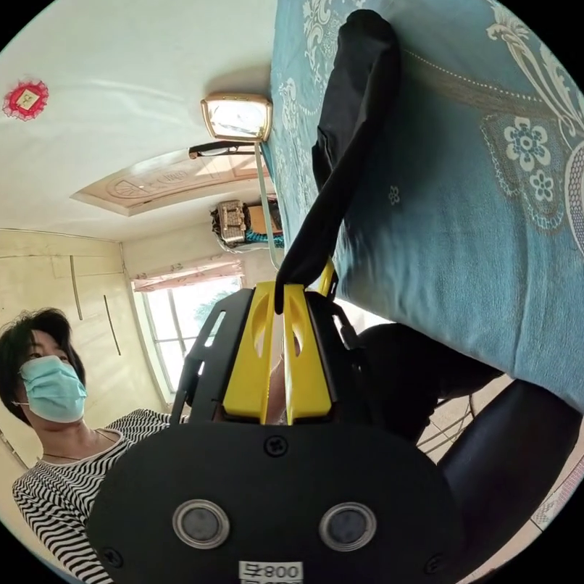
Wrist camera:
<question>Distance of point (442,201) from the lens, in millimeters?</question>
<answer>143 millimeters</answer>
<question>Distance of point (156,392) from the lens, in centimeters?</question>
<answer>341.9 centimeters</answer>
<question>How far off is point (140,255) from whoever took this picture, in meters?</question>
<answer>2.930 meters</answer>
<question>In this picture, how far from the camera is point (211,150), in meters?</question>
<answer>1.149 meters</answer>
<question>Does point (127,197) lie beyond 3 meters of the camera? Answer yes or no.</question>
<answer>no</answer>
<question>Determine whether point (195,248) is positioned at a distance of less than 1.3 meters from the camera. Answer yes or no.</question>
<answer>no</answer>
